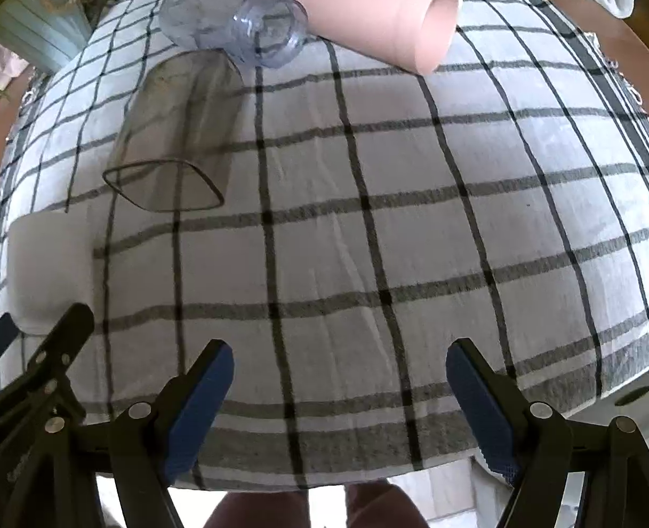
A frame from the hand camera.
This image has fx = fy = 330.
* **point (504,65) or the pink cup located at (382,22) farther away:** point (504,65)
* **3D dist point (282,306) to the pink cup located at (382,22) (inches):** 7.2
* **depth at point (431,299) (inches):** 6.4
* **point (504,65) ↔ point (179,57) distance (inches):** 9.6
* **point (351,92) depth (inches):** 8.0
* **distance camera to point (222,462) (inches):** 6.0
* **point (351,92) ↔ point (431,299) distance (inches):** 5.8
